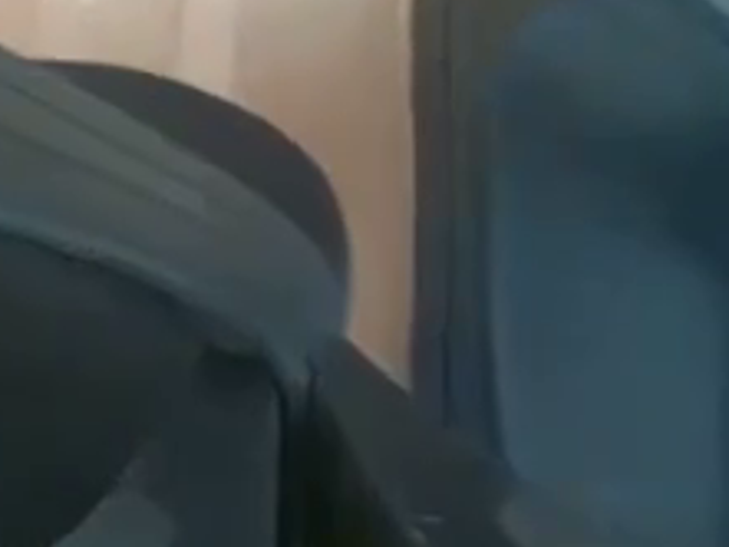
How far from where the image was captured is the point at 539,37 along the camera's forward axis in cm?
24.3

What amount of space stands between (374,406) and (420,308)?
148 mm

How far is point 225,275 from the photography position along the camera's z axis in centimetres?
11.6

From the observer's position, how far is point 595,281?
24.5cm

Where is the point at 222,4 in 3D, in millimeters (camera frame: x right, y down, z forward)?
(-34, -64, 253)

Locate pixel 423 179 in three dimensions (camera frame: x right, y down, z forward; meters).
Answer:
(0.012, -0.022, 0.256)

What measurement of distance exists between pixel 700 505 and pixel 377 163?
0.100 meters

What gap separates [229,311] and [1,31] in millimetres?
130

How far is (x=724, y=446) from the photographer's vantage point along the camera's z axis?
0.248 metres

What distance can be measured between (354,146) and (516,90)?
0.038 metres

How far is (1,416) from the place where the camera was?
14.4 centimetres

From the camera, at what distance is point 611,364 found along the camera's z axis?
239 mm

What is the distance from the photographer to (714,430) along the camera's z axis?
0.812 ft

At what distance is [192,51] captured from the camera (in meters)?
0.240

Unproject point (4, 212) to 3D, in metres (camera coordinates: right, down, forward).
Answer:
(-0.040, -0.007, 0.114)

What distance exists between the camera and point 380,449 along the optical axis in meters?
0.084

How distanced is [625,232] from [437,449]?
180 mm
